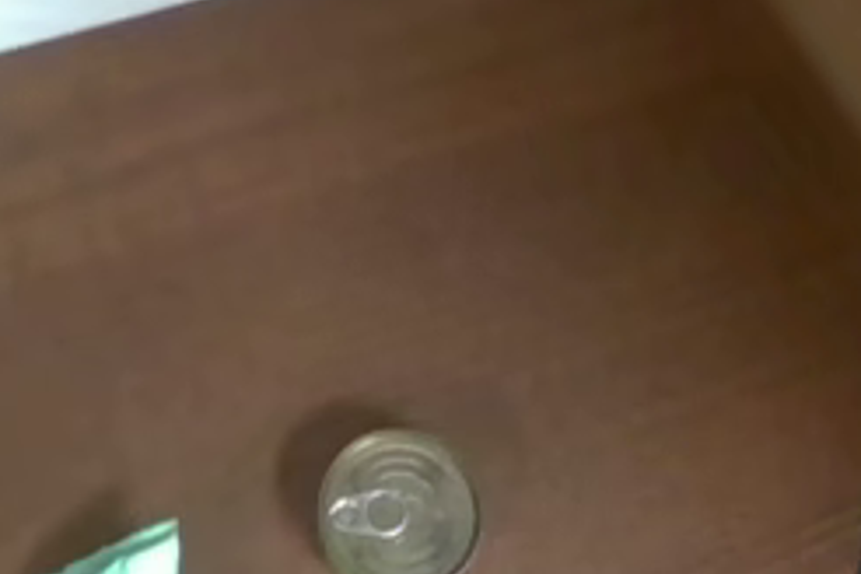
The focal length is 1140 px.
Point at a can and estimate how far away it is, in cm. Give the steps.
Location: (404, 523)
Edge pixels: (320, 518), (477, 518)
Size in pixels = 477 - 320 = 157 px
Actual size ≈ 7.3 cm
Depth = focal length · actual size / size in pixels = 1140 · 7.3 / 157 = 53.0 cm
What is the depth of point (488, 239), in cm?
63.1
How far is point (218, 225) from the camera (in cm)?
63.2
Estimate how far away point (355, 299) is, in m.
0.611
